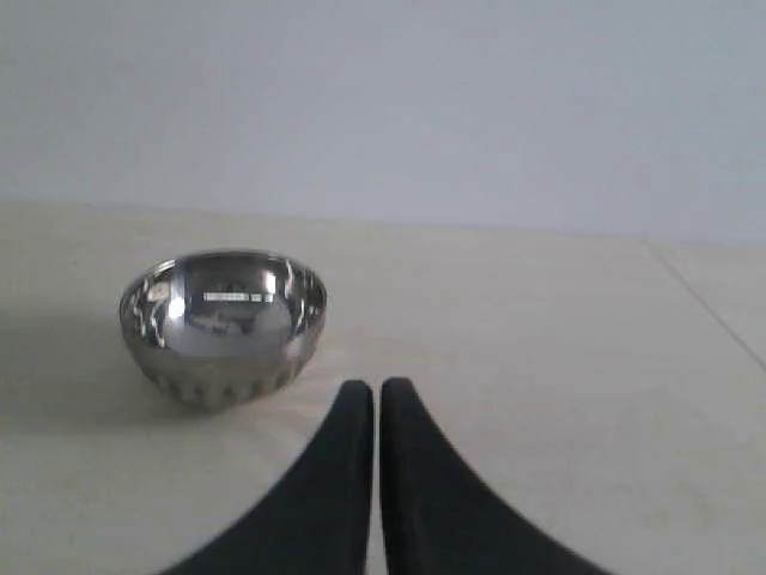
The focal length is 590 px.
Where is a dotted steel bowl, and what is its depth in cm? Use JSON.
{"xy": [224, 325], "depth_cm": 45.7}
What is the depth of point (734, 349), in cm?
52.0
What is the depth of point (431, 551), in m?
0.063
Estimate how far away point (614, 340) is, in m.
0.516
